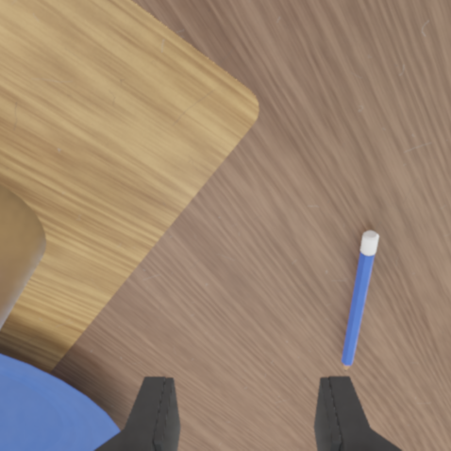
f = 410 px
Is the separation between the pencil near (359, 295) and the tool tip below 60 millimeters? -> No.
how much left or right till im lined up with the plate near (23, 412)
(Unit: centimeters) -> 17.2 centimeters to the left.
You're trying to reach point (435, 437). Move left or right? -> Right.
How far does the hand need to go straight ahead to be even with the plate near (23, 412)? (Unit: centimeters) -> 11.9 centimeters.
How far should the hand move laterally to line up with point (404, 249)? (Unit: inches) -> 3.3 inches to the right.
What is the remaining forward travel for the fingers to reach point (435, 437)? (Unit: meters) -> 0.127 meters.
